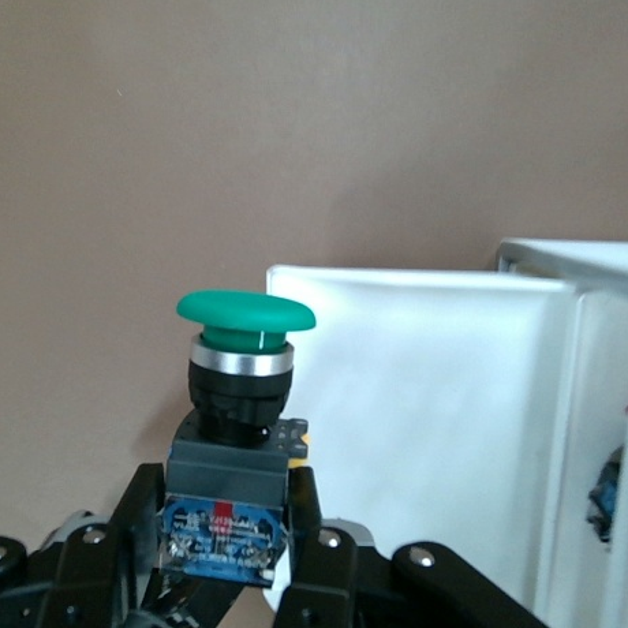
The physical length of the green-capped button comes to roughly 32mm.
